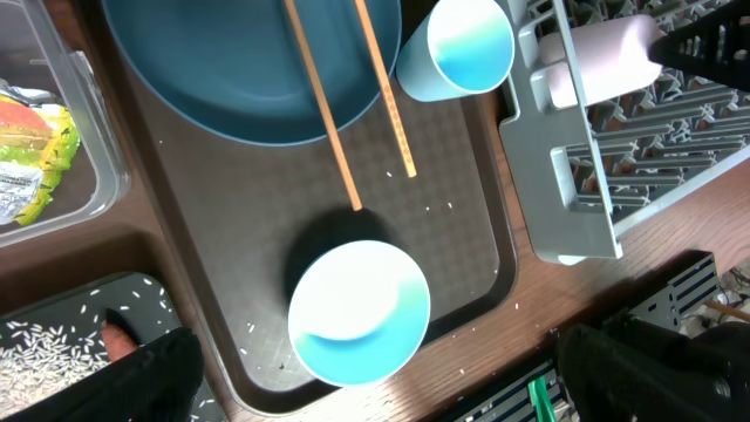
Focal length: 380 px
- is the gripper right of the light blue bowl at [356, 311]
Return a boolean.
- True
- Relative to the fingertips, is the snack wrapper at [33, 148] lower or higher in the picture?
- In the picture, the snack wrapper at [33, 148] appears higher than the fingertips.
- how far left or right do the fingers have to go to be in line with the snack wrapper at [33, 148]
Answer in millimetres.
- Maybe 208 millimetres to the left.
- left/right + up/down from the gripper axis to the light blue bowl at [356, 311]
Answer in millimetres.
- Move the gripper 19 millimetres to the left and 164 millimetres down.
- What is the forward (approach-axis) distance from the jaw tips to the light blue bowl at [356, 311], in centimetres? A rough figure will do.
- 20 centimetres.
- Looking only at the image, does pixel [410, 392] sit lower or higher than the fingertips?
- In the image, pixel [410, 392] appears lower than the fingertips.
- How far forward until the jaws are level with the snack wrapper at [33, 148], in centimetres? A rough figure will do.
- Close to 15 centimetres.
